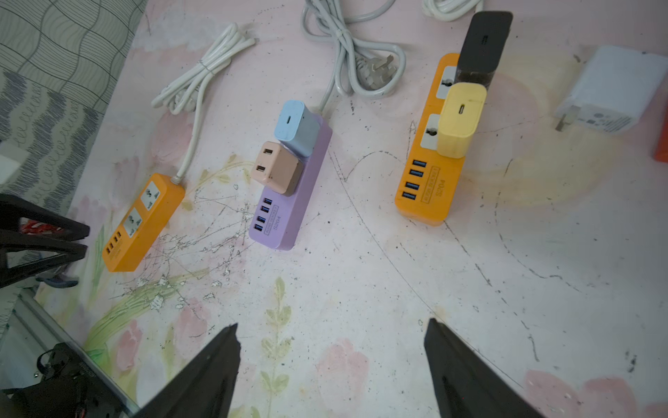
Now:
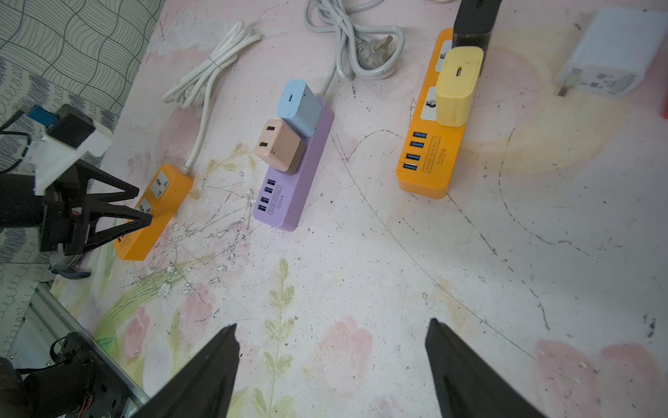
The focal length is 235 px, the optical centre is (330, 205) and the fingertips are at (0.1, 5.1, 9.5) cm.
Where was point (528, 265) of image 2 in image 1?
[520, 297]
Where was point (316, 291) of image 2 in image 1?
[313, 312]
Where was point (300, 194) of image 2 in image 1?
[297, 215]
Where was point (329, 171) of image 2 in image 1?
[327, 190]
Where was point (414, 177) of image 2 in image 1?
[413, 207]
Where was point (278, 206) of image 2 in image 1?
[274, 226]
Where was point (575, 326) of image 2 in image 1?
[562, 359]
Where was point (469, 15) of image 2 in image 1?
[474, 50]
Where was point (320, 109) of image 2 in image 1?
[318, 128]
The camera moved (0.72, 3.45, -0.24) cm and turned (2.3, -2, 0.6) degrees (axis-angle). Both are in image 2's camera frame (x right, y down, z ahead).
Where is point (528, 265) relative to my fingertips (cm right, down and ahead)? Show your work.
Same point in image 1: (520, 297)
Lens distortion: small
Corrected for the turn = (520, 297) rotated by (-2.3, 2, -0.6) degrees = (538, 309)
Parallax in y = 309 − 265 = 44 px
Pixels from centre = 309 − 205 = 104 px
Depth = (focal length × move down − pixels from centre × move ahead) ÷ parallax = (235 × 3.45 − 104 × (-0.24)) ÷ 44 = (810.75 − (-24.96)) ÷ 44 = 835.71 ÷ 44 = 19.0 cm
Right of the camera ≈ 16.1 cm
Down from the camera ≈ 4.6 cm
Offset = (right, down, depth) − fingertips = (16.1, 4.6, 19.0) − (0.1, 5.1, 9.5) = (16.0, -0.5, 9.5) cm
Between the fingers? no
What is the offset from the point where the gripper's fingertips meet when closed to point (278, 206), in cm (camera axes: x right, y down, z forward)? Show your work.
Same point in image 1: (274, 226)
Lens distortion: small
Corrected for the turn = (274, 226) rotated by (-2.3, 2, -0.6) degrees = (283, 236)
Parallax in y = 236 − 206 = 30 px
Pixels from centre = 236 − 205 = 31 px
Depth = (focal length × move down − pixels from centre × move ahead) ÷ parallax = (235 × 3.45 − 31 × (-0.24)) ÷ 30 = (810.75 − (-7.44)) ÷ 30 = 818.19 ÷ 30 = 27.3 cm
Right of the camera = (x − centre x) × depth ÷ focal length = (278 − 330) × 27.3 ÷ 235 = -6.0 cm
Down from the camera = (y − centre y) × depth ÷ focal length = (206 − 205) × 27.3 ÷ 235 = 0.1 cm
Offset = (right, down, depth) − fingertips = (-6.0, 0.1, 27.3) − (0.1, 5.1, 9.5) = (-6.1, -5.0, 17.8) cm
Between the fingers? no
